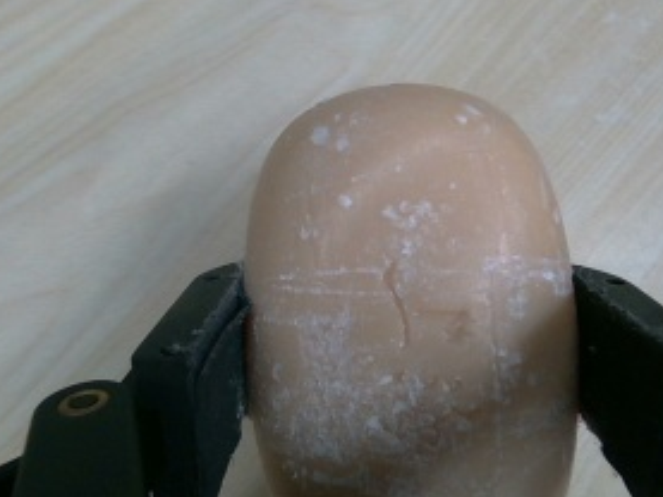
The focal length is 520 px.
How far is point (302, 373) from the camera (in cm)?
8.0
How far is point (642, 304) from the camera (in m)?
0.082
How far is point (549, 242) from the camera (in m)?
0.084
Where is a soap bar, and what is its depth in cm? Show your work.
Position in the image: (408, 285)
Edge pixels: (252, 318), (573, 318)
Size in the image = 573 − 252 = 321 px
Actual size ≈ 5.2 cm
Distance = focal length × actual size / size in the image = 520 × 5.2 / 321 = 8.4 cm
